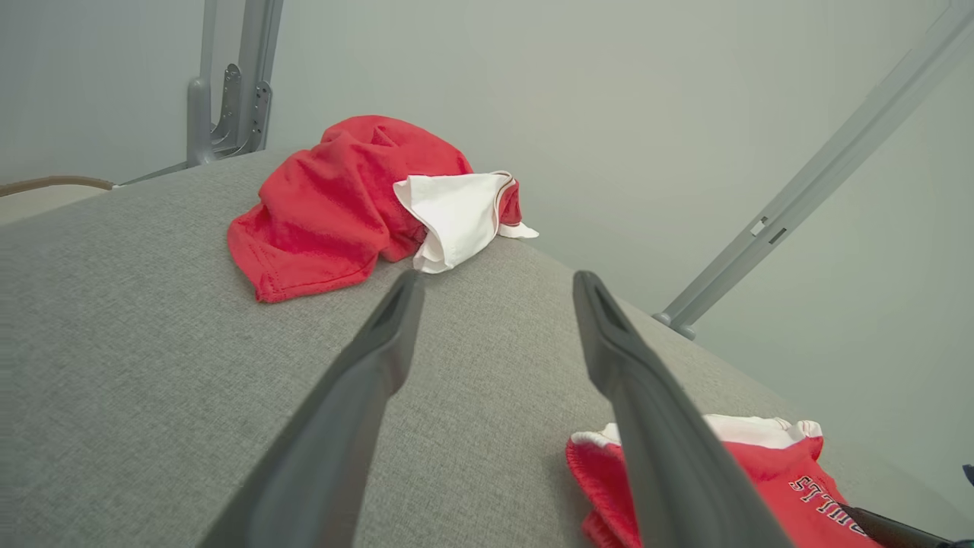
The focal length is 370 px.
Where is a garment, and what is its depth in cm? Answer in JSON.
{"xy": [451, 202], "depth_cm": 31.7}
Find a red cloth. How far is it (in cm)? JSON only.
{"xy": [329, 221], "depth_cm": 27.0}
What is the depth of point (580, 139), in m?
0.672
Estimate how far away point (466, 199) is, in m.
0.328
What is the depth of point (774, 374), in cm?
78.6
